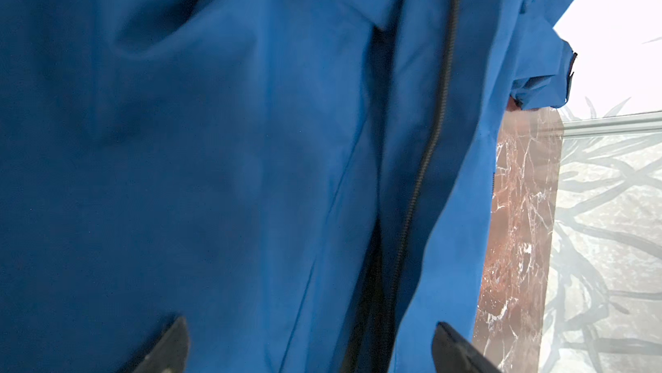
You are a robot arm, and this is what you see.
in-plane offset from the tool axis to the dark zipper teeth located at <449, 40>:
81 millimeters to the right, then 85 millimeters up
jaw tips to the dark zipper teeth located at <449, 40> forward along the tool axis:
108 millimeters
